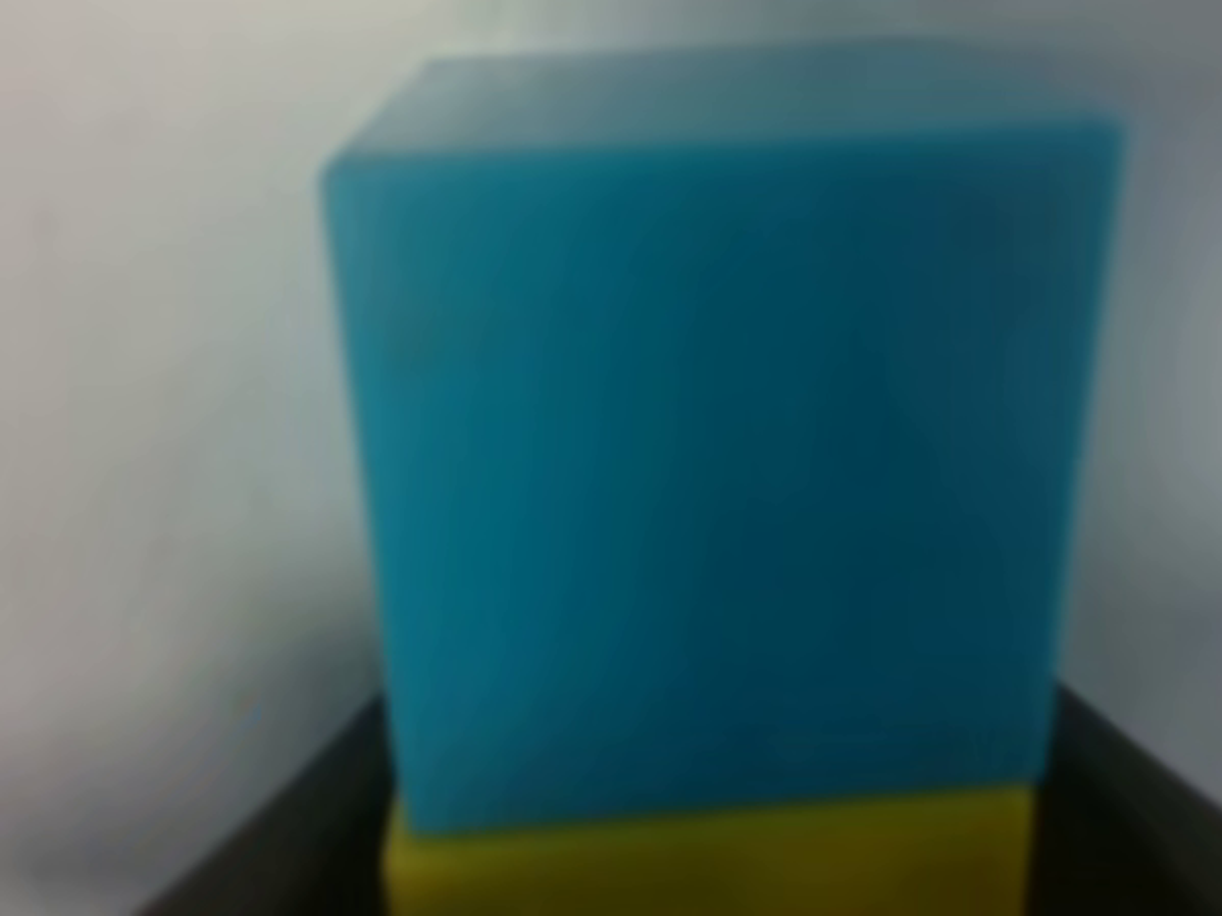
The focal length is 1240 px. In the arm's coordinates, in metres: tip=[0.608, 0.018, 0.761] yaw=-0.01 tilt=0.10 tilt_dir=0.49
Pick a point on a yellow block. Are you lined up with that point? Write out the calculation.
Yellow block: at (706, 857)
Spot straight below the gripper: (682, 737)
Gap right in the picture ≈ -0.001 m
Gap up in the picture ≈ 0.005 m (measured in the arm's xy plane; from this camera angle, the point appears below the landing spot)
Picture right, in the arm's axes = (cos(yaw), sin(yaw)) = (cos(-0.01), sin(-0.01)) = (1.000, -0.010)
Picture up, in the arm's axes = (-sin(yaw), cos(yaw)) = (0.010, 1.000)
Move = gap right × picture right + gap up × picture up = -0.001 × (1.000, -0.010) + 0.005 × (0.010, 1.000) = (-0.001, 0.005) m
New position = tip + move = (0.608, 0.018) + (-0.001, 0.005) = (0.607, 0.023) m
Length of the move = √((-0.001)² + 0.005²) = 0.005 m
Lined up (within 0.02 m)? 0.005 < 0.02, so yes
